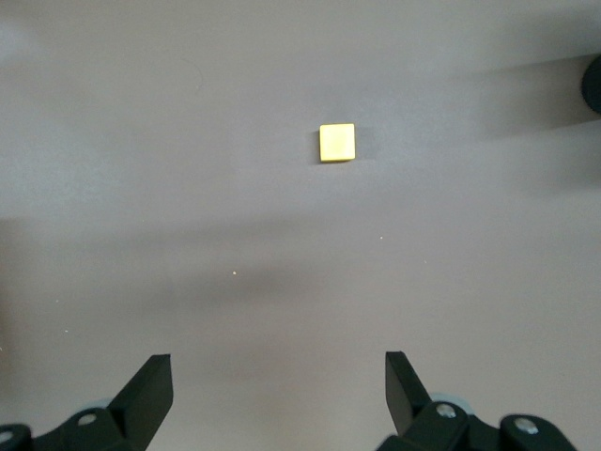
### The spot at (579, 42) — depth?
531 mm.

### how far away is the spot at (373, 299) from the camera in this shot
596 mm.

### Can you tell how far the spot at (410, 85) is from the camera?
551 mm.

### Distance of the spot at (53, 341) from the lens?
626 mm.

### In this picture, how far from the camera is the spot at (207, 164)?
580 mm.

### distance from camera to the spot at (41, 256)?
608 mm.

